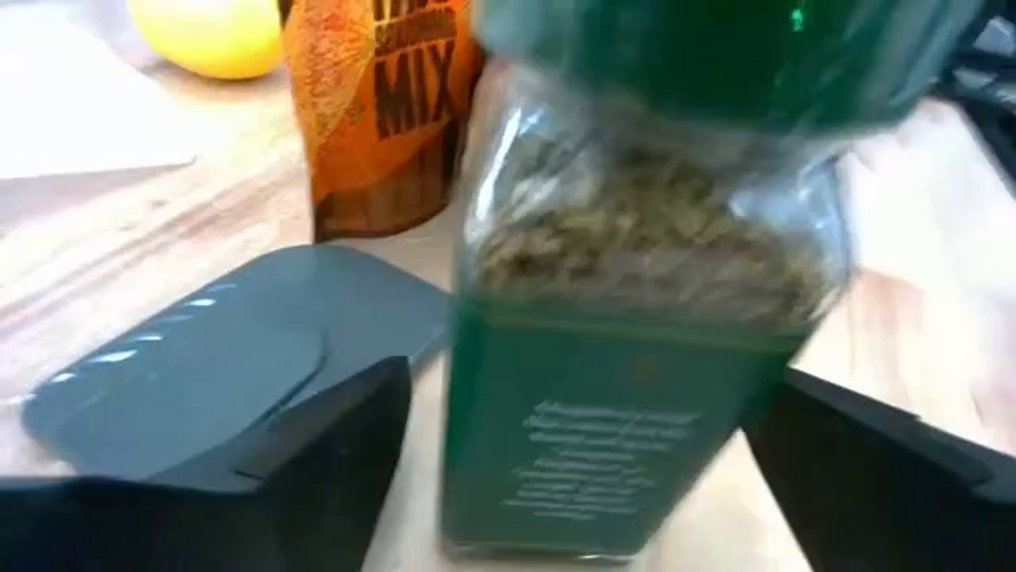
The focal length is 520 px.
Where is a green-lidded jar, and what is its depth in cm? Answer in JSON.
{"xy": [654, 253], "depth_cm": 5.8}
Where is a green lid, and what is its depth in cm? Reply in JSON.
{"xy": [810, 65], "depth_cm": 4.6}
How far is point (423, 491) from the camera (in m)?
0.125
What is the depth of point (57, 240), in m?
0.166
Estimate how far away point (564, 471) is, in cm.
8.5
